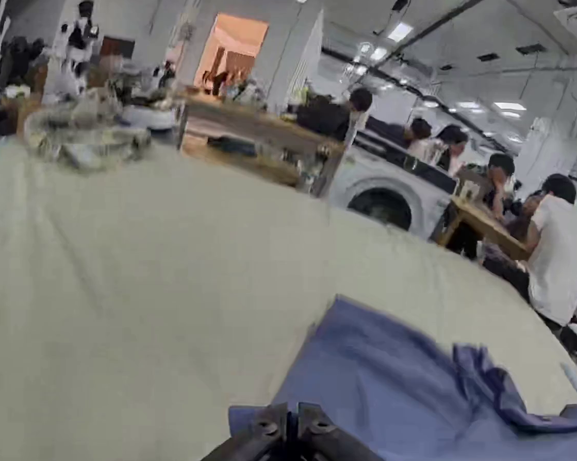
**Tell me by how much pixel 280,68 is farther from the camera than pixel 295,268. Measure in centimetres. Tell me briefly.**
The gap is 502.6 cm.

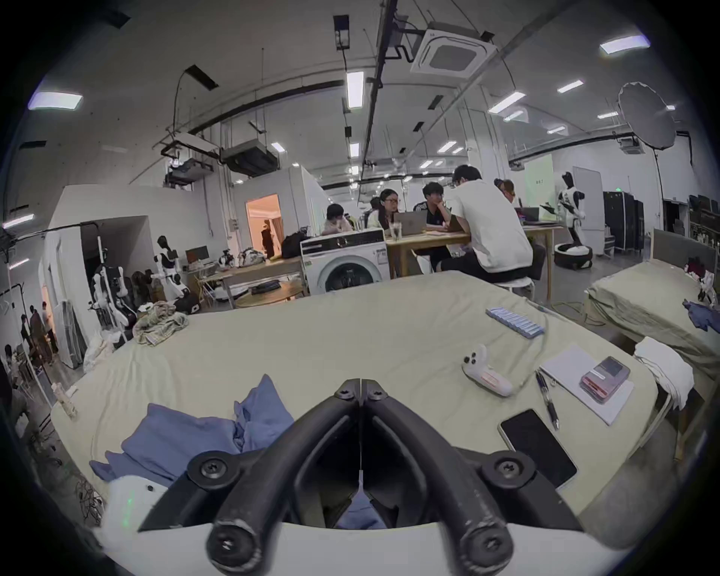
**Tell me by how much pixel 211,182 is farther from the camera than pixel 289,409. Measure in centimetres. Tell me briefly.**
The gap is 448.7 cm.

